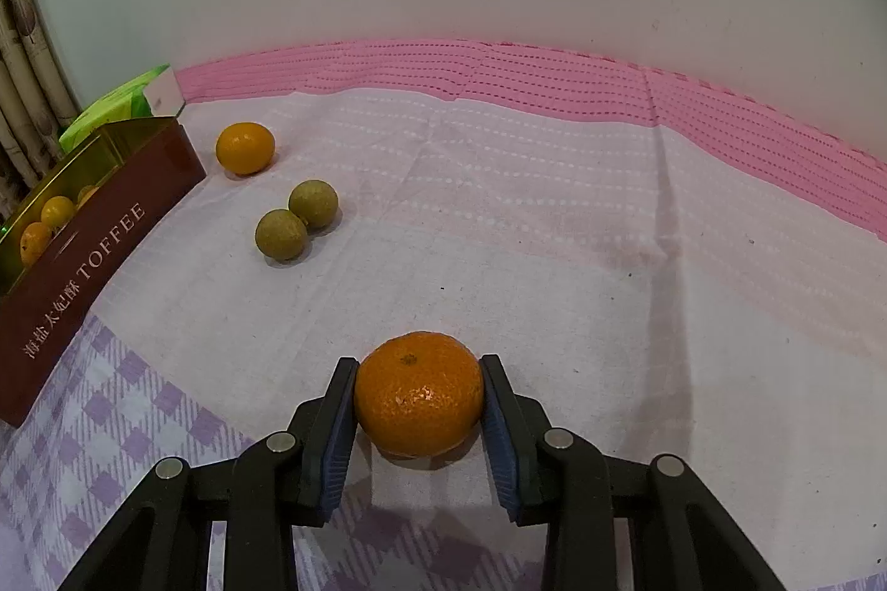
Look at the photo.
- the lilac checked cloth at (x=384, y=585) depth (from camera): 8 cm
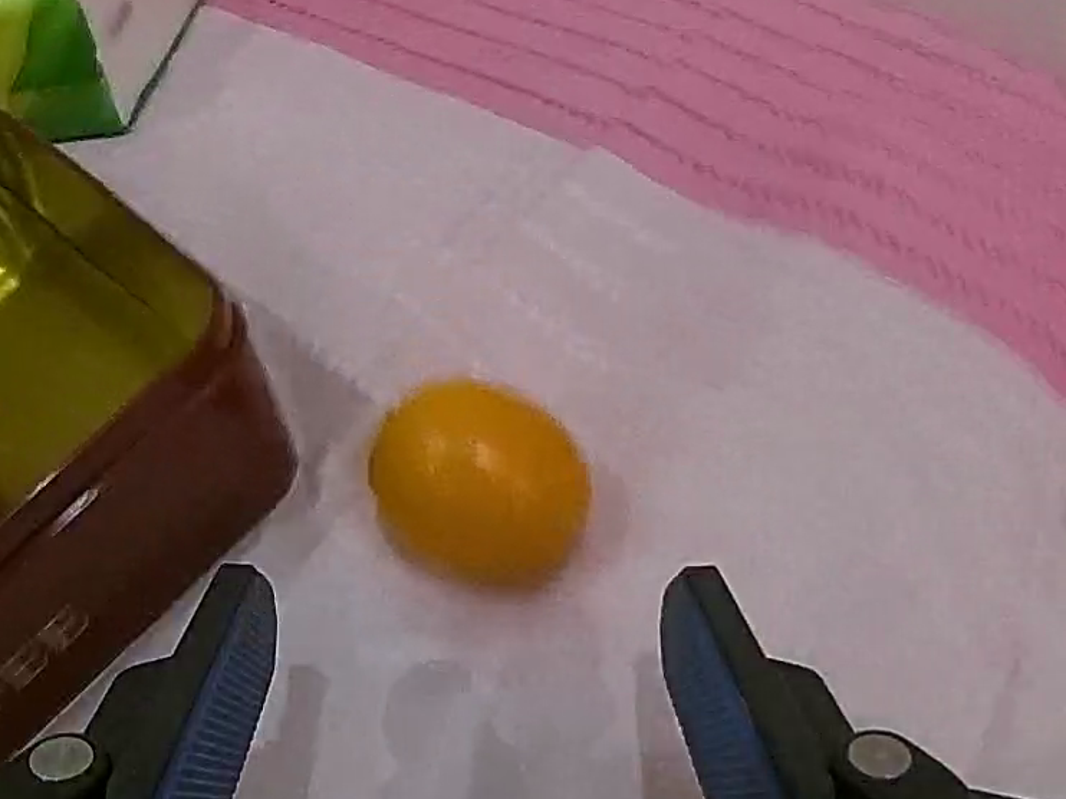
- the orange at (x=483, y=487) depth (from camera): 15 cm
